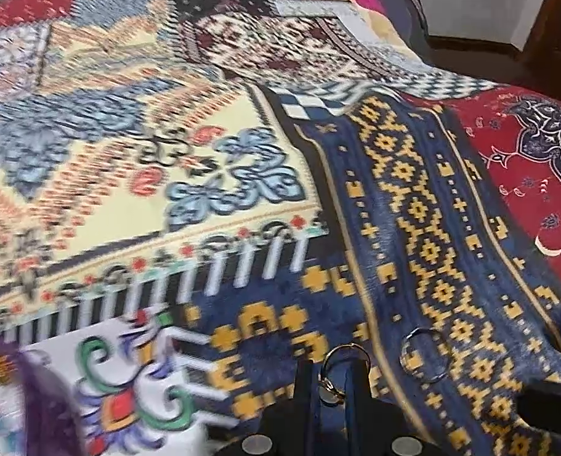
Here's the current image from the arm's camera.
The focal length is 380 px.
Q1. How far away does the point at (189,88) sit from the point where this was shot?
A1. ~18.8cm

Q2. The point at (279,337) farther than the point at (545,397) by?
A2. ~5.0cm

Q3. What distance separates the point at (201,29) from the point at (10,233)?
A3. ~38.2cm

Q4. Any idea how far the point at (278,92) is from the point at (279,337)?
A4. ~13.3cm

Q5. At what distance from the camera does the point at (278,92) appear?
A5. ~19.7cm

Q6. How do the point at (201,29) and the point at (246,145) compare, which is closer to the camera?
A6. The point at (246,145)

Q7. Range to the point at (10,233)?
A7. ~12.7cm

